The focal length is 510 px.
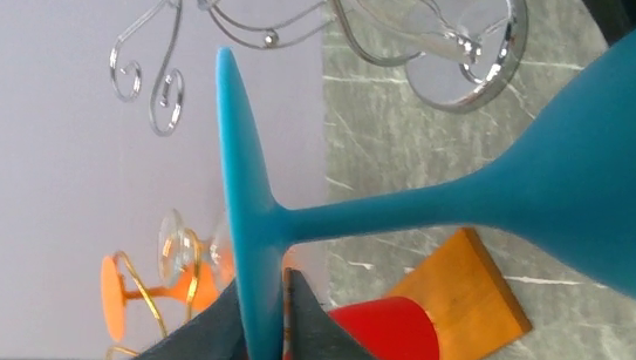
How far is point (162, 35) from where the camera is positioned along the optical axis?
0.64 m

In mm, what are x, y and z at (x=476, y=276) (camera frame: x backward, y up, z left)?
(-516, -98, -160)

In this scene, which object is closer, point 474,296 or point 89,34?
point 474,296

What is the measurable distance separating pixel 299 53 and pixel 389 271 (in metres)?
0.34

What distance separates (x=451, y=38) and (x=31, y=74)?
45.3cm

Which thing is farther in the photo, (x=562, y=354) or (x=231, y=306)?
(x=562, y=354)

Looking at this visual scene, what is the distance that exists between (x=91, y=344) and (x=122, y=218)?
149mm

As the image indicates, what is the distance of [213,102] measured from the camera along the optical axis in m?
0.67

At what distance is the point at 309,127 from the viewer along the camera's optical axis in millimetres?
758

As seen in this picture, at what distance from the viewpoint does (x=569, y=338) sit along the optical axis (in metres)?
0.46

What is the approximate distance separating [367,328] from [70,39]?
469mm

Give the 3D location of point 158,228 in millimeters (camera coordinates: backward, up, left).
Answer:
(-615, -60, 198)

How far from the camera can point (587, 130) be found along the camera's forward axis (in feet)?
0.34

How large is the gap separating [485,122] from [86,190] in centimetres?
44.6

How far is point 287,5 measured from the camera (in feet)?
2.47

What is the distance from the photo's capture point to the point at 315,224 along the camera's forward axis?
11.0 cm

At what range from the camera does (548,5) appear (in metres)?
0.49

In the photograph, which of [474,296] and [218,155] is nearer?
[474,296]

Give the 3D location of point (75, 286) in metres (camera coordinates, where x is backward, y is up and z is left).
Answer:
(-0.553, -0.121, 0.276)

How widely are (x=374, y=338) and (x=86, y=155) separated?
40.8 centimetres

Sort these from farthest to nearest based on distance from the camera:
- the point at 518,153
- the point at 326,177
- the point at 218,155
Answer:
the point at 326,177
the point at 218,155
the point at 518,153

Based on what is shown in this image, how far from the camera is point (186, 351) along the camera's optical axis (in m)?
0.08

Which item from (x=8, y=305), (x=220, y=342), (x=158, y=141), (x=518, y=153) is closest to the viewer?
(x=220, y=342)
